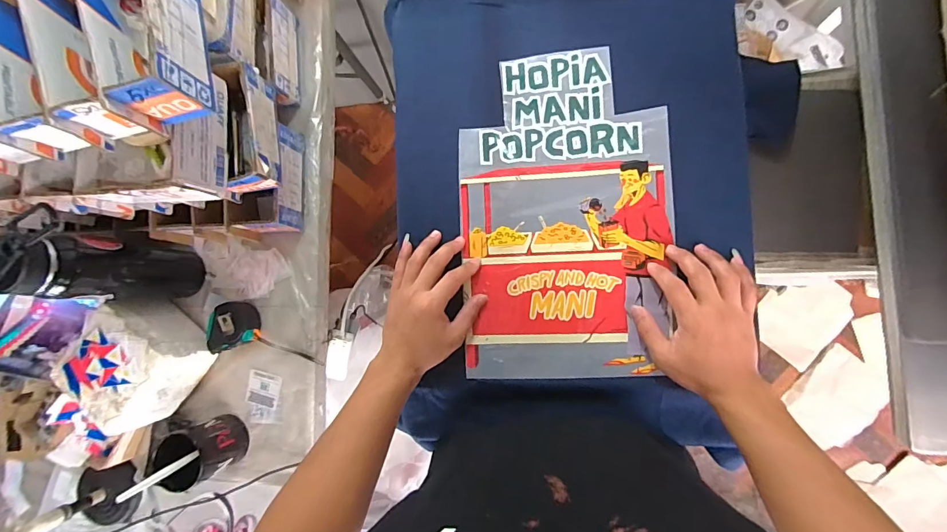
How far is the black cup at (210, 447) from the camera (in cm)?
64.3
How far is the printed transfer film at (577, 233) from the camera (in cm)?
50.3
